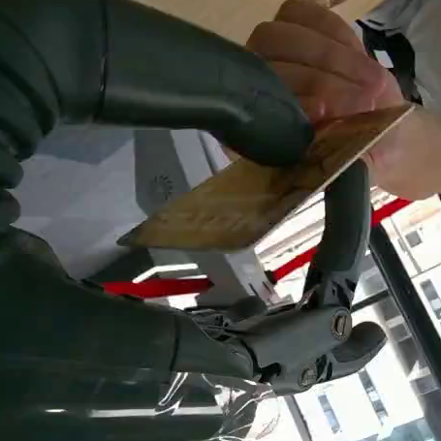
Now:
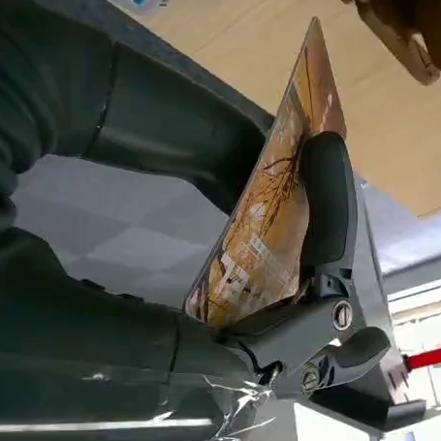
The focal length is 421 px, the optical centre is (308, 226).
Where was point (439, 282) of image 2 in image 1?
[304, 210]
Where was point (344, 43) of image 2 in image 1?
out of view
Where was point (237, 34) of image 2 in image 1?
out of view
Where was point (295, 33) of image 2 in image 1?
out of view
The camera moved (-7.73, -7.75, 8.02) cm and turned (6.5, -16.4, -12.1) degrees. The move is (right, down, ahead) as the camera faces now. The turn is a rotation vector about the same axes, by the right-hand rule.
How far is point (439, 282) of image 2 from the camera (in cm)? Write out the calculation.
In image 1: (304, 210)
Lens distortion: small
Without the rotation = (304, 210) rotated by (-6.5, 16.4, 12.1) degrees = (425, 271)
Parallax in x = 425 − 439 = -14 px
Pixels from centre = 425 − 308 = 117 px
Depth = (focal length × move right − pixels from centre × move ahead) ÷ parallax = (421 × (-7.73) − 117 × 8.02) ÷ (-14) = (-3254.33 − 938.34) ÷ (-14) = -4192.67 ÷ (-14) = 299.5 cm
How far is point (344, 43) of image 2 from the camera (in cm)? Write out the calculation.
In image 1: out of view, so can't triangulate
Depth by eye ≈ 27.2 cm
